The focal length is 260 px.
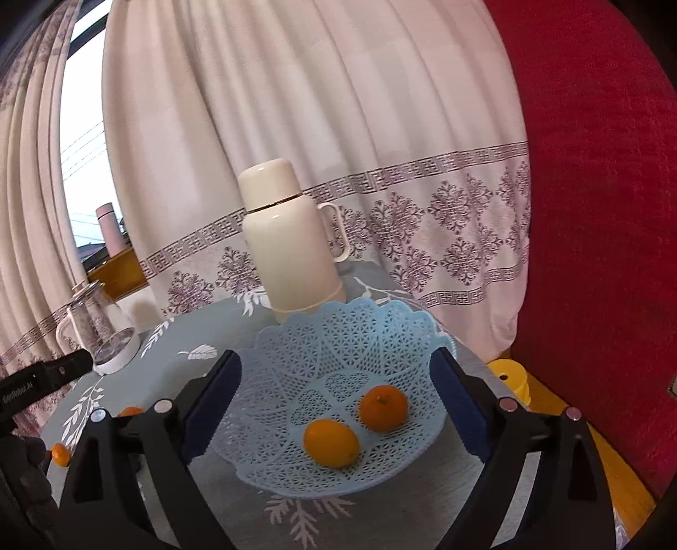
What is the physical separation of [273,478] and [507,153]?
3.099ft

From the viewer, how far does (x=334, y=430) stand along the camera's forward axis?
6.57 inches

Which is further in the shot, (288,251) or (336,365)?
(288,251)

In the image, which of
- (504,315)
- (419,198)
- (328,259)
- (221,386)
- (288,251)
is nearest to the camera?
(221,386)

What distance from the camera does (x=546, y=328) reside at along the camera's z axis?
74.1cm

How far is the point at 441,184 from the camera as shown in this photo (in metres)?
0.612

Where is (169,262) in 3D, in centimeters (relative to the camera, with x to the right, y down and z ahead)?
(-41.8, -4.1, 55.6)

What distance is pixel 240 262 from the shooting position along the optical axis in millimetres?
596

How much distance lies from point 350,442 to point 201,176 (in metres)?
0.597

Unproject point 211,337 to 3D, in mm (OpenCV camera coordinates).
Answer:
(-223, 103, 420)

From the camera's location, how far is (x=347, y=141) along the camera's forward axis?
0.530 metres

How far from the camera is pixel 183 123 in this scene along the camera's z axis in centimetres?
46.0

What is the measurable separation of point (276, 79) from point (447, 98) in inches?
18.07

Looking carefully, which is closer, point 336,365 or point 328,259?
point 336,365

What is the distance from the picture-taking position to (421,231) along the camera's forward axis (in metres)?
0.708

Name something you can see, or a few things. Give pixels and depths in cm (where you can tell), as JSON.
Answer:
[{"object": "cream thermos", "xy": [288, 246], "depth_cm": 35.3}, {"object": "red cushion", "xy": [593, 212]}, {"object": "light blue lattice basket", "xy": [339, 322], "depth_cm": 29.3}]

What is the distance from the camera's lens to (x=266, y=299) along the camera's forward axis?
50.5 cm

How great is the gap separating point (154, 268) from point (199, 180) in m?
0.239
